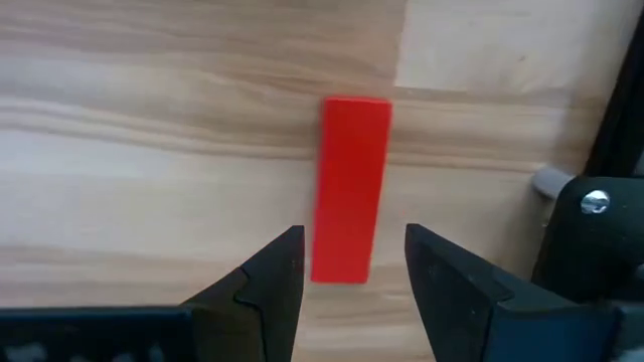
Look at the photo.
Estimate the camera's range to the surface at (27, 39). Use a full sentence.
Answer: From where the picture was taken, the surface at (27, 39) is about 119 mm away.
Judging by depth only, is the surface at (347, 349) nearer to the viewer than the surface at (330, 19)?
Answer: No.
What distance separates the surface at (182, 153) from the camera? Use a full sentence.
Answer: The distance between the lens and the surface at (182, 153) is 135 mm.
Kindly provide the distance between the surface at (347, 349) and the surface at (27, 39). Use a full sentence.
Answer: A straight line from the surface at (347, 349) to the surface at (27, 39) would be 193 mm long.
